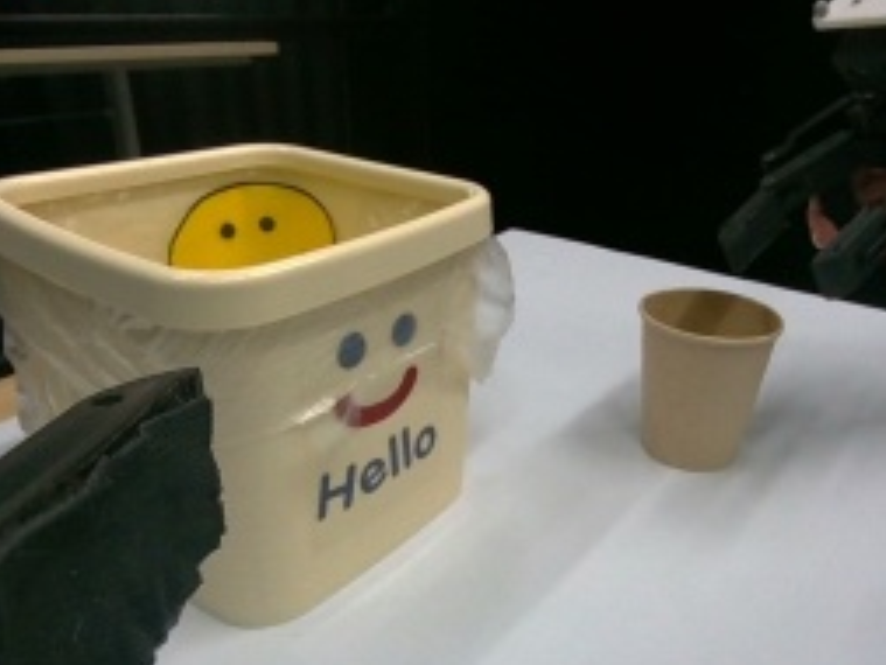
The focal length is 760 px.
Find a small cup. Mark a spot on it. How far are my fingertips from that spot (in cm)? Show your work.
Where the fingertips would meet: pixel (579, 425), depth: about 11.4 cm
Small cup: pixel (709, 407), depth: about 38.6 cm
Ahead = object depth - fingertip depth = 38.6 - 11.4 = 27.2 cm
Right of the fingertips: about 8.9 cm
Down from the fingertips: about 0.9 cm
Total distance = sqrt(ahead^2 + right^2 + down^2) = sqrt(27.2^2 + 8.9^2 + 0.9^2) = 28.6 cm
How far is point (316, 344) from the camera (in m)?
0.261
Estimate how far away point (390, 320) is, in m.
0.289
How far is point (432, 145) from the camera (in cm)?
109.3
